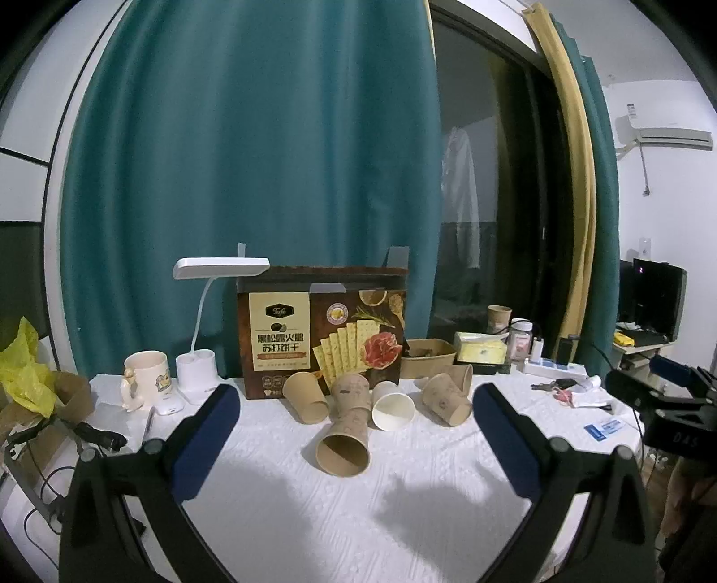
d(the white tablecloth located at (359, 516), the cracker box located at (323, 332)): 13.1 in
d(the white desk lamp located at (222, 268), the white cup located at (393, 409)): 13.8 in
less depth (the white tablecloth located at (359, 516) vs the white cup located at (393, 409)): the white tablecloth
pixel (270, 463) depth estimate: 13.3 in
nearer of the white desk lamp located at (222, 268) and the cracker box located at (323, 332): the white desk lamp
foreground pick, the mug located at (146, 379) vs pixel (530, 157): the mug located at (146, 379)
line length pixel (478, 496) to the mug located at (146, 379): 22.7 in
